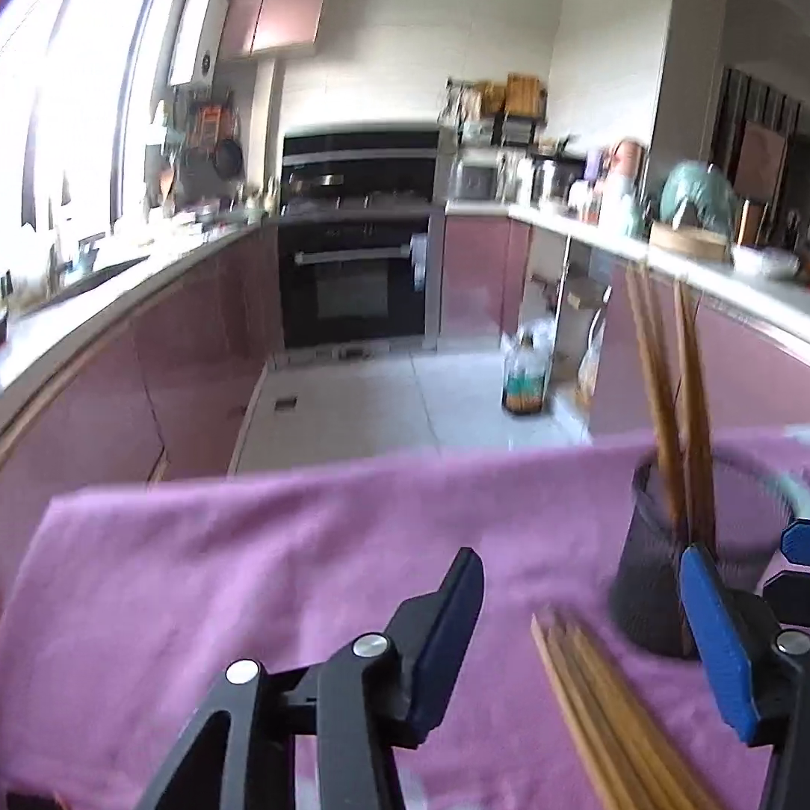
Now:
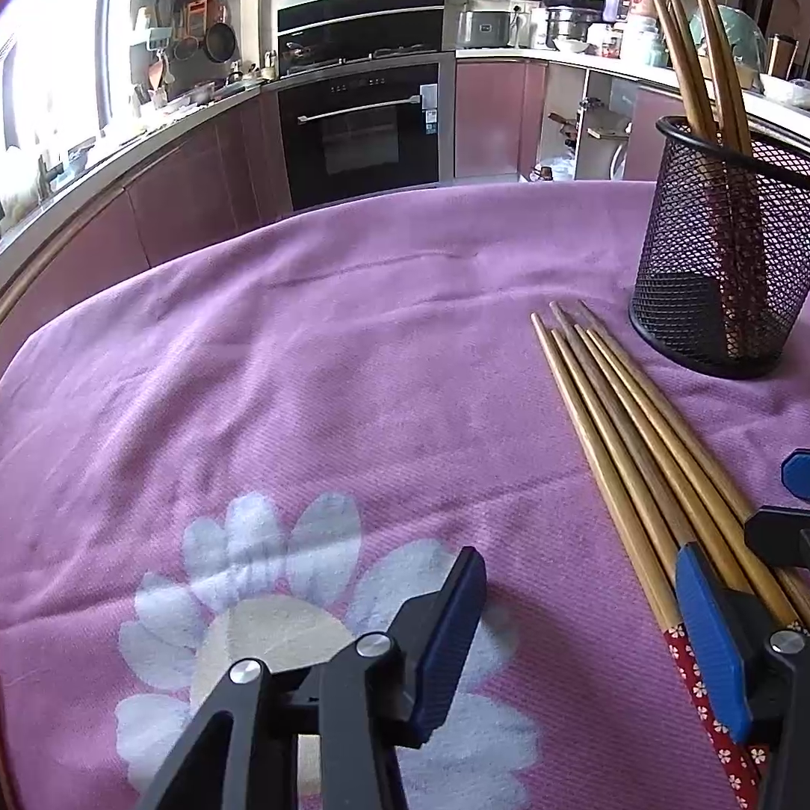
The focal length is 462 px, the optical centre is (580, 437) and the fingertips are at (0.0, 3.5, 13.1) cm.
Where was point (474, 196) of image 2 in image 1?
[472, 472]
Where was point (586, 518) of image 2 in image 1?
[577, 786]
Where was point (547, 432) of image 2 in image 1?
[547, 720]
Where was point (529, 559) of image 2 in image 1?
out of view
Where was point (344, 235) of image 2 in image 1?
[362, 507]
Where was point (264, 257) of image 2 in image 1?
[291, 516]
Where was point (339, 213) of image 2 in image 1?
[355, 481]
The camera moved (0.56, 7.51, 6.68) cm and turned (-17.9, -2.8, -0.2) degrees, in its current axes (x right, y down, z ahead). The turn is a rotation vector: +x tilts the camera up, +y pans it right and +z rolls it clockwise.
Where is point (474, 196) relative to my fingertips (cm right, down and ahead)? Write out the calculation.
In image 1: (472, 472)
Lens distortion: too large to triangulate
Estimated depth ~ 26.2 cm
Right of the camera ~ -6.8 cm
Down from the camera ~ -15.5 cm
From the fingertips = (right, down, depth) - fingertips = (-6.8, -15.5, 26.2) - (0.0, 3.5, 13.1) = (-6.8, -19.0, 13.1) cm
Between the fingers? no
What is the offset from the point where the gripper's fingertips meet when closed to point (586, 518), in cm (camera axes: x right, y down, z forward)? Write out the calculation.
In image 1: (577, 786)
Lens distortion: too large to triangulate
Estimated depth ~ 13.7 cm
Right of the camera = (x - centre x) * depth / focal length = (586 - 580) * 13.7 / 462 = 0.2 cm
Down from the camera = (y - centre y) * depth / focal length = (518 - 437) * 13.7 / 462 = 2.4 cm
From the fingertips = (right, down, depth) - fingertips = (0.2, 2.4, 13.7) - (0.0, 3.5, 13.1) = (0.2, -1.1, 0.6) cm
Between the fingers? maybe
